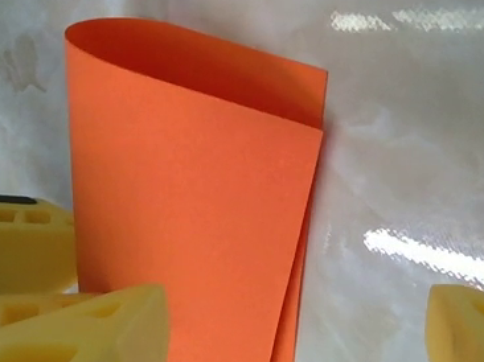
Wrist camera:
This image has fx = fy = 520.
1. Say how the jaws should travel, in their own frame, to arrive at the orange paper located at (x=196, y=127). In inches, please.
1.0 inches left; 0.4 inches up; 2.0 inches forward
